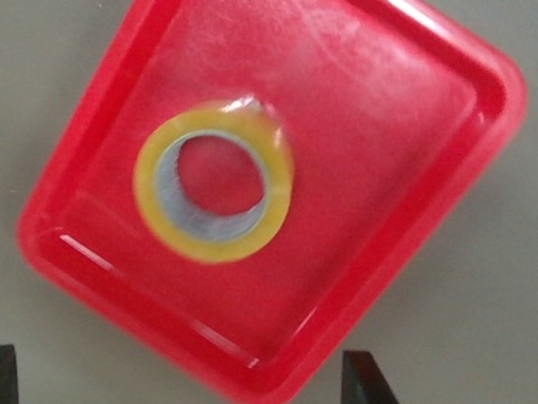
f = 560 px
Question: How far is the tape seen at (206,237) from me, looking through this camera? Measure in cm. Use a full sentence.
Answer: The tape is at a depth of 41.0 cm.

Question: So if I just push forward from here, do I pass within 1 cm of the tape?
Answer: No

